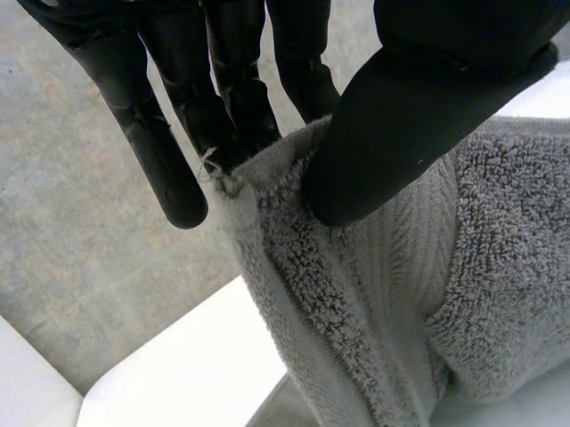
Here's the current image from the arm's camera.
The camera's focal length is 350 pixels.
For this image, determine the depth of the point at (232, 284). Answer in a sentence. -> In camera coordinates, the point at (232, 284) has a depth of 26.5 in.
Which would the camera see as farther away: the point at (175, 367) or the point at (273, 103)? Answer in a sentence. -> Depth comparison of the point at (175, 367) and the point at (273, 103): the farther is the point at (273, 103).
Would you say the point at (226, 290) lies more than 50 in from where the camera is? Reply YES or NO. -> NO
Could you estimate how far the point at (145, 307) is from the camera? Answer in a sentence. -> The point at (145, 307) lies at roughly 25.0 in from the camera.
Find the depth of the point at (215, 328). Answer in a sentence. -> The camera sees the point at (215, 328) at a depth of 21.8 in.
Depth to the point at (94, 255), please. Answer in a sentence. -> Looking through the camera, the point at (94, 255) is about 23.4 in away.
